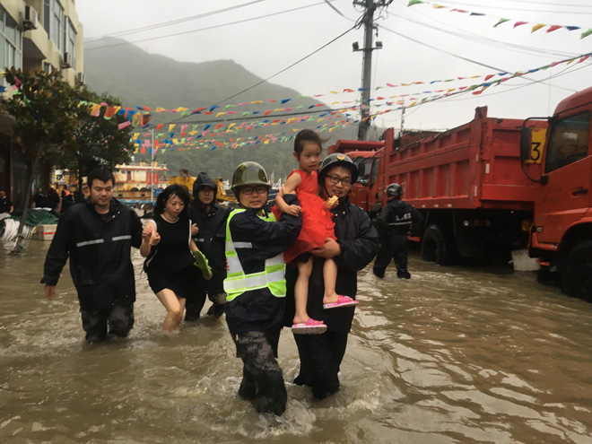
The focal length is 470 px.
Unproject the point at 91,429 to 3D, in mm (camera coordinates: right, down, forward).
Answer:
(-1265, 1278, 2875)

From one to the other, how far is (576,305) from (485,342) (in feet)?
8.09

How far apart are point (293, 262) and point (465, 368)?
6.61 feet

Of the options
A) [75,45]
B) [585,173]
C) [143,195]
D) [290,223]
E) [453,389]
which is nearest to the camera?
[290,223]

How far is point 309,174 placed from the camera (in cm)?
331

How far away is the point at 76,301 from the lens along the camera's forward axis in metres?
6.66

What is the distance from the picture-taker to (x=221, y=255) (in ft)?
10.7

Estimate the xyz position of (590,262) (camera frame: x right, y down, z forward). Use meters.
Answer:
(3.95, 0.54, 6.25)

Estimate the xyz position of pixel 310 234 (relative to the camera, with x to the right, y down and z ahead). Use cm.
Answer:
(9, 8, 293)

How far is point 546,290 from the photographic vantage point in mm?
7582

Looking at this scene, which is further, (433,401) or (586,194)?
(586,194)

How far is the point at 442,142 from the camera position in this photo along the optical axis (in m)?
9.52

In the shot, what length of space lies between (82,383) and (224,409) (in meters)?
1.26

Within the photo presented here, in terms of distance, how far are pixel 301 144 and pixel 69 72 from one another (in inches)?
988

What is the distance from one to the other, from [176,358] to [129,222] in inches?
53.7

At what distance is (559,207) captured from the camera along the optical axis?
667cm

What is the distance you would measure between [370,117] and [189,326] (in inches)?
410

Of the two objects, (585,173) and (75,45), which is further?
(75,45)

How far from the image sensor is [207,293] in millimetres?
5516

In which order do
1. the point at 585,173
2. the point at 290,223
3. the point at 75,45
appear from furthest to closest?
the point at 75,45, the point at 585,173, the point at 290,223

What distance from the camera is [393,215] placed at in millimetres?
8531

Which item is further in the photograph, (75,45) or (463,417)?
(75,45)

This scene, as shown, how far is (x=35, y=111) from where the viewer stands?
10.2 metres
